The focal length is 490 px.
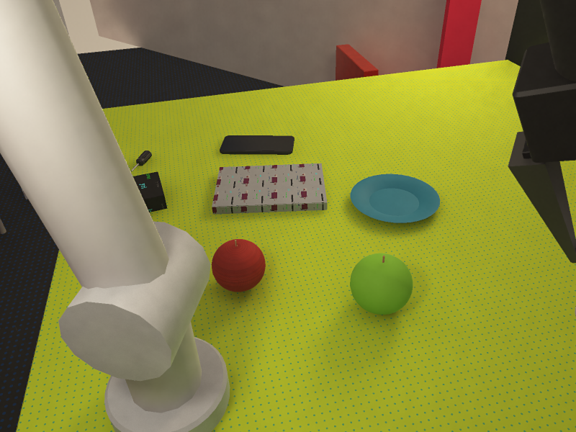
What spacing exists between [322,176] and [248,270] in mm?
318

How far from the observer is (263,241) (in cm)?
78.5

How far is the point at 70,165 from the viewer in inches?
13.56

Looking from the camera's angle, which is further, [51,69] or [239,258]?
[239,258]

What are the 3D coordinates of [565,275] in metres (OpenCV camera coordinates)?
(0.399, 0.085, 0.697)

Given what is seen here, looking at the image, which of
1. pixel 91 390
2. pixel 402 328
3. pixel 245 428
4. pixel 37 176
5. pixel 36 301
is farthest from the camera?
pixel 36 301

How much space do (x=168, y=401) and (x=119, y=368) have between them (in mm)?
84

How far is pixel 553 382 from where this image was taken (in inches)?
21.92

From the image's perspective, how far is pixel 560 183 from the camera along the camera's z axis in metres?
0.321

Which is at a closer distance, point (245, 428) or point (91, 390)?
point (245, 428)

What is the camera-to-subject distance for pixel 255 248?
0.673 m

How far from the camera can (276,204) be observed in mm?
842

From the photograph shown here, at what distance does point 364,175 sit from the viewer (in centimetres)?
93.9

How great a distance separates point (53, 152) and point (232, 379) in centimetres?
35.2

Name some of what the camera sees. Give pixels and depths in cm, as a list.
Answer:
- screwdriver (142, 159): 99.2 cm
- phone (258, 145): 103.9 cm
- plate (394, 198): 86.4 cm
- book (269, 189): 88.2 cm

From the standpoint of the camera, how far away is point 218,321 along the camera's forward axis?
2.132 feet

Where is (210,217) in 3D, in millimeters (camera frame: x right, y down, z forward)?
(-134, 3, 843)

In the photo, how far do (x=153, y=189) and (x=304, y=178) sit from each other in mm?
275
